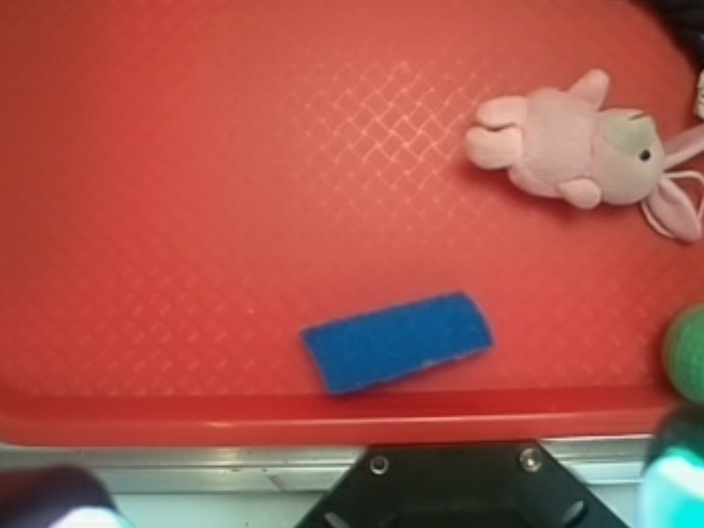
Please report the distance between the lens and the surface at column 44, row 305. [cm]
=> 28.9cm.
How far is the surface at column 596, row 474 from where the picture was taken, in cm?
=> 26.9cm.
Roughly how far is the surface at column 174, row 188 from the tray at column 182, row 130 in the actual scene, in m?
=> 0.025m.
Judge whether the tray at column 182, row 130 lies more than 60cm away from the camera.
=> No.
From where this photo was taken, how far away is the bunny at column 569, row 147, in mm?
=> 257mm.
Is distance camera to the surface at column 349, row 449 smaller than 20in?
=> Yes.
